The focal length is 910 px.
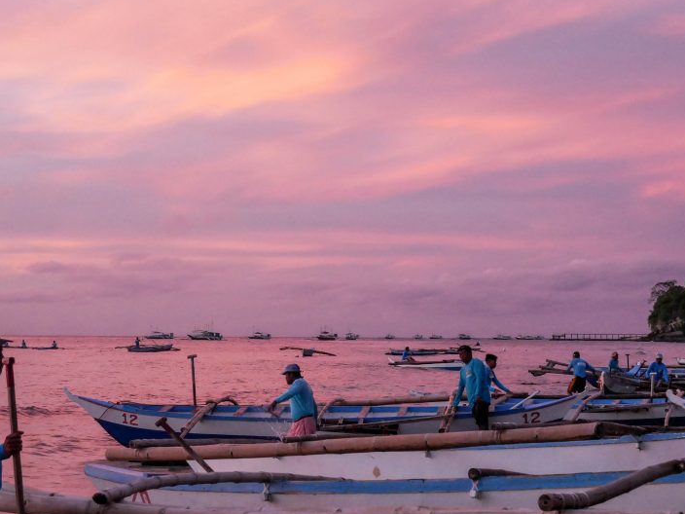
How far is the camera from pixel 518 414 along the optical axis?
2106 centimetres

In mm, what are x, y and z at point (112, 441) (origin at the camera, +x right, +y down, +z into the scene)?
(-7644, 6133, 29998)

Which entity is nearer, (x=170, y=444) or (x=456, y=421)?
(x=170, y=444)

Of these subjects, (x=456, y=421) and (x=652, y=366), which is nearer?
(x=456, y=421)

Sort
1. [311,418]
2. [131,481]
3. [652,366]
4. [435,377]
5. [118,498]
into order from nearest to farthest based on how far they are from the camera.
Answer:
1. [118,498]
2. [131,481]
3. [311,418]
4. [652,366]
5. [435,377]

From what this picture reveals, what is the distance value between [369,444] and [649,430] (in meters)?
3.78

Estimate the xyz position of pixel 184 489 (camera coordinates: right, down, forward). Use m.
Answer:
(-1.90, 2.79, 10.84)

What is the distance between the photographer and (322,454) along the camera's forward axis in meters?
13.1

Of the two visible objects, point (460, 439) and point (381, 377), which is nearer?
point (460, 439)

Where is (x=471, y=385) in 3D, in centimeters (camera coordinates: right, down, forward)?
(250, 251, 1766)

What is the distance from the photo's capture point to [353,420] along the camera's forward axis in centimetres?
2047

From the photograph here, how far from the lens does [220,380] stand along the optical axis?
75573mm

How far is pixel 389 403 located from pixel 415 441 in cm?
907

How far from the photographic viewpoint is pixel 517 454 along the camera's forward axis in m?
12.2

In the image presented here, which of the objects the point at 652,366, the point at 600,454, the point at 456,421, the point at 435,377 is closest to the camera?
the point at 600,454

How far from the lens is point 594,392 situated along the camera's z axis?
22445mm

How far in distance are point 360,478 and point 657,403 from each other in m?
12.5

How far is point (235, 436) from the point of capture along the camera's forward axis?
857 inches

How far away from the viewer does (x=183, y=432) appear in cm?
1763

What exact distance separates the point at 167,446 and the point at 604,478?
635 centimetres

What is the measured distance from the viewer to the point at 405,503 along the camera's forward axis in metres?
10.1

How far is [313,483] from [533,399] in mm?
15781

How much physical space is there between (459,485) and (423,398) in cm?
1175
